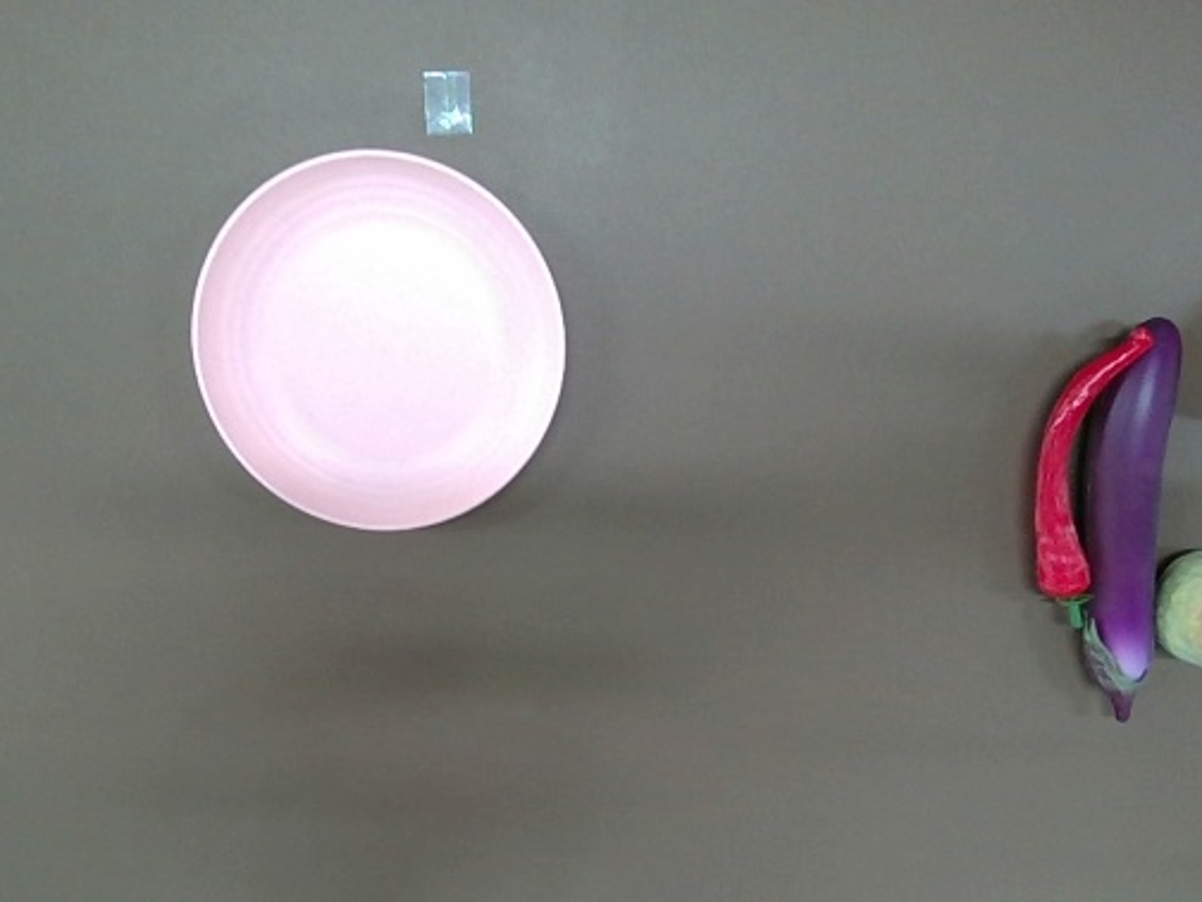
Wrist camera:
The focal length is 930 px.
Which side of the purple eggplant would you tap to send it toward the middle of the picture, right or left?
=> right
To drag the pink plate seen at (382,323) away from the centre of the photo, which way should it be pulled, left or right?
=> left
